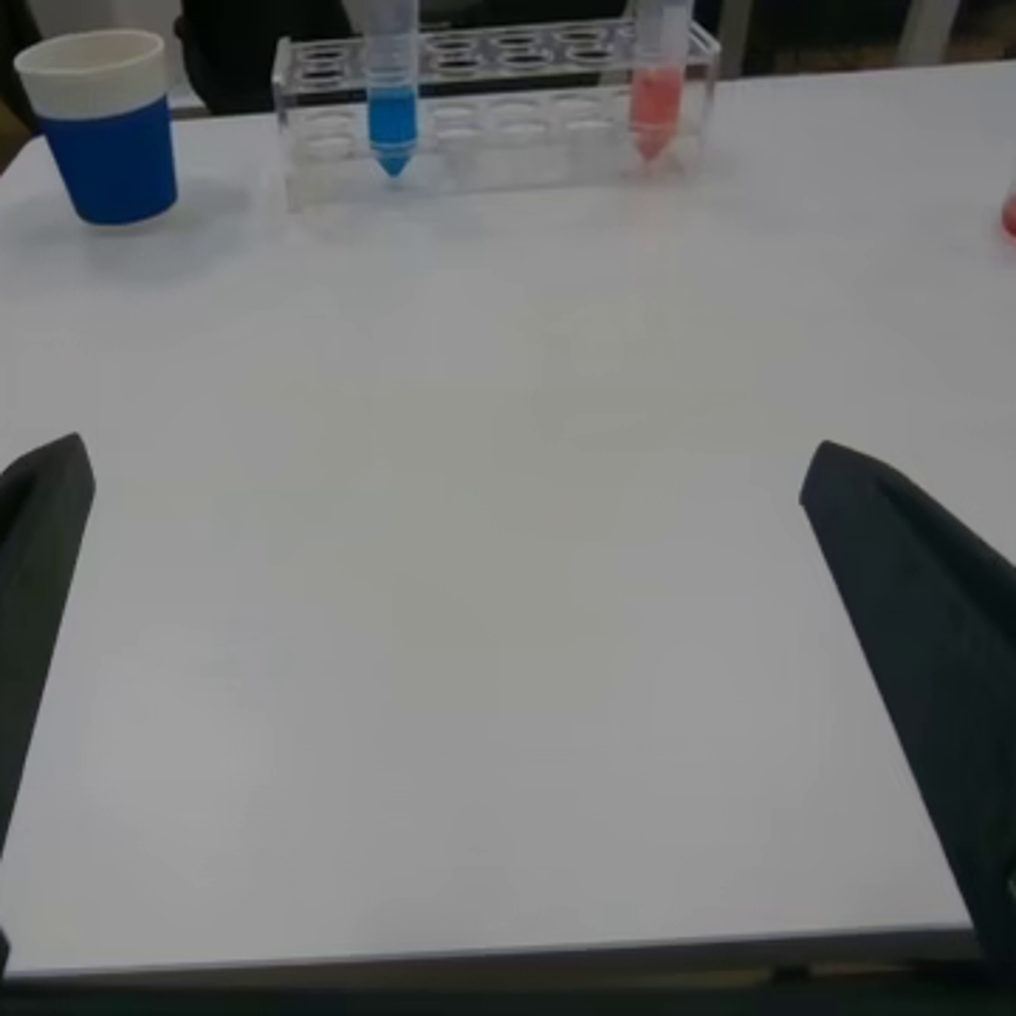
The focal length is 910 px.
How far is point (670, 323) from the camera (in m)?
0.410
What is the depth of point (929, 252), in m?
0.442
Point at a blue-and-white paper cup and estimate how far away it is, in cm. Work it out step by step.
Position in the image: (94, 71)
Edges: (47, 137), (167, 117)
Size in pixels = √((167 - 47)² + (137 - 117)²) = 122 px
Actual size ≈ 6.3 cm
Depth = focal length × actual size / size in pixels = 910 × 6.3 / 122 = 47.0 cm
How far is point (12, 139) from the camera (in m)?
2.722
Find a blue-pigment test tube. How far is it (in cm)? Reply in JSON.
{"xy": [396, 43], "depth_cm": 47.5}
